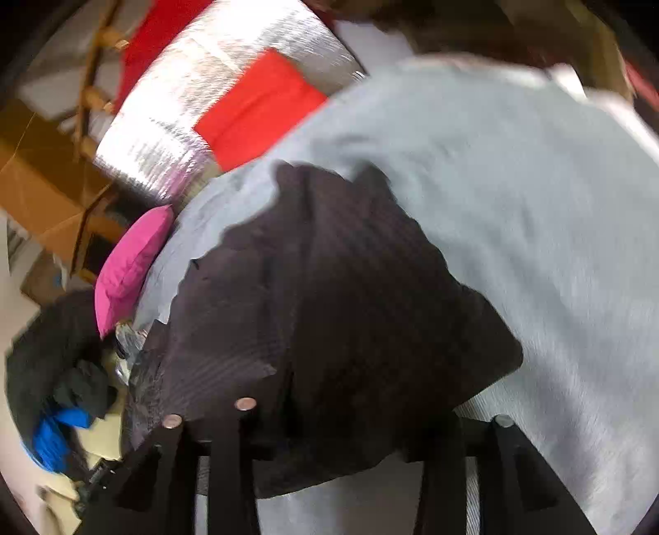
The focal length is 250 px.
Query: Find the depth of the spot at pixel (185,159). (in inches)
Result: 30.6in
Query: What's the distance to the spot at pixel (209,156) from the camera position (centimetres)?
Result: 80.4cm
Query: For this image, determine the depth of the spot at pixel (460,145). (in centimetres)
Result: 18.3cm
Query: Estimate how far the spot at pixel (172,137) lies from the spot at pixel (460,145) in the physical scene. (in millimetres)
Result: 997mm
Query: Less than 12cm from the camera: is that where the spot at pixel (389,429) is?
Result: yep
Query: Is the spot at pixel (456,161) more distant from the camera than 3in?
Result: yep
